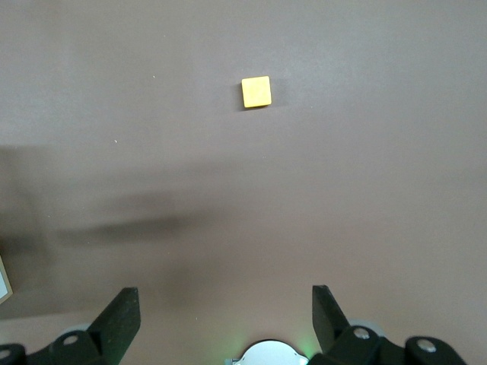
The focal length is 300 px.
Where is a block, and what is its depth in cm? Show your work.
Pixel: (256, 91)
Opposite edges: (254, 77), (258, 106)
Size in the image = sqrt((258 - 254)^2 + (106 - 77)^2) = 29 px
Actual size: about 5.1 cm
Distance = focal length * actual size / size in the image = 300 * 5.1 / 29 = 52.8 cm
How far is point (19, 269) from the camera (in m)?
0.661
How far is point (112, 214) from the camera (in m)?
0.631
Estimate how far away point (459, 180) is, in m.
0.605
